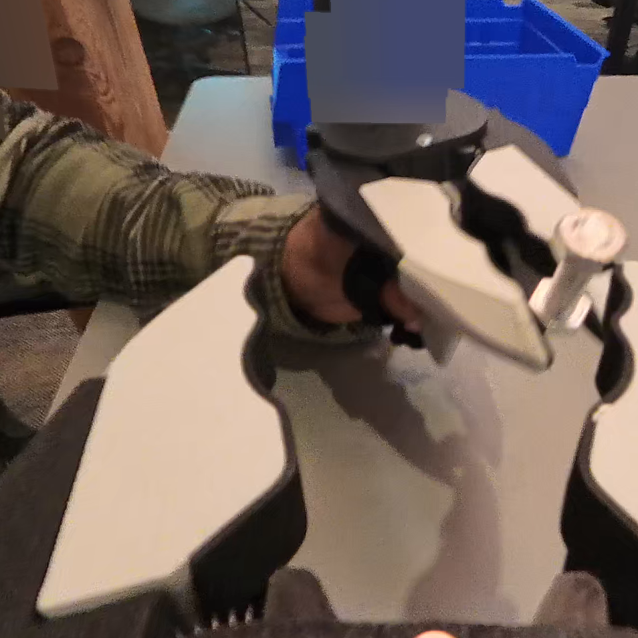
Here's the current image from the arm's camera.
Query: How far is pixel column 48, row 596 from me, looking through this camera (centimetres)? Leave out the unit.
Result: 6.7
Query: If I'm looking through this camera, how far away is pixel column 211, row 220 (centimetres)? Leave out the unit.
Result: 32.3
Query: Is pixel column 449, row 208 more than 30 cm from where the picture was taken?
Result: No.
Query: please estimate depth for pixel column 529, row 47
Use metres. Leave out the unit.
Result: 0.565
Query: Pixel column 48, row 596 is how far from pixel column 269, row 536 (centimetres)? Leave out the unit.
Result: 2.3
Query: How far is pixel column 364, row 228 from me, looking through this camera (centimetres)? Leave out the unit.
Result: 18.1
